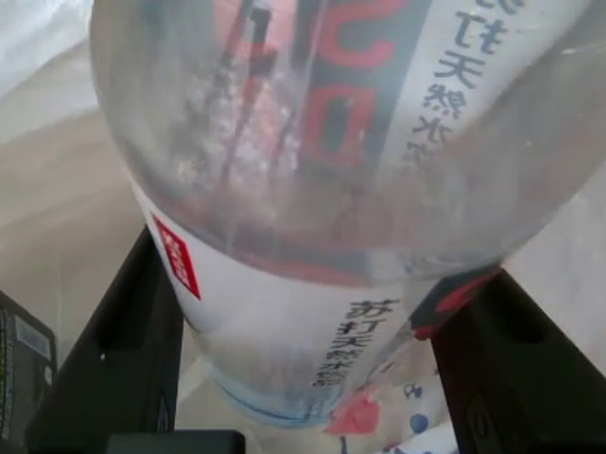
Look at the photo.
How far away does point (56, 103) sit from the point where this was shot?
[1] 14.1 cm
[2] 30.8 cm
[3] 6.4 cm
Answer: [2]
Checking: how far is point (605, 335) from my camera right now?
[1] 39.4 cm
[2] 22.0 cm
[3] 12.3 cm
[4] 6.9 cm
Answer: [2]
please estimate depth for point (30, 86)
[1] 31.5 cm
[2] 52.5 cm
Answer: [1]
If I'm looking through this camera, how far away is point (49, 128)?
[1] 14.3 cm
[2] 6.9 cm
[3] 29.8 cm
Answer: [3]
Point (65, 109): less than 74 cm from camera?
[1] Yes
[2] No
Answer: [1]
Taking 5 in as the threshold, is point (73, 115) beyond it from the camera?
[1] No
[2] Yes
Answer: [2]
